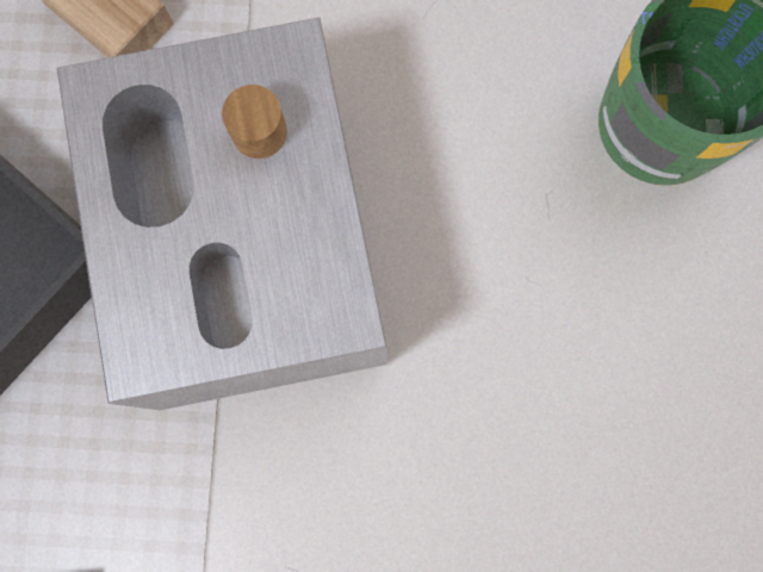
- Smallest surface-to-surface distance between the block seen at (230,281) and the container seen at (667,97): 84 mm
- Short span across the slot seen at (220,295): 15 mm
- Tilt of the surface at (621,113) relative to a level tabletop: 87 degrees
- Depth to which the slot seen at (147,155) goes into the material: 30 mm
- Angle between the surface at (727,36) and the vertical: 3 degrees
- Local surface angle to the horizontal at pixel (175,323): 0 degrees
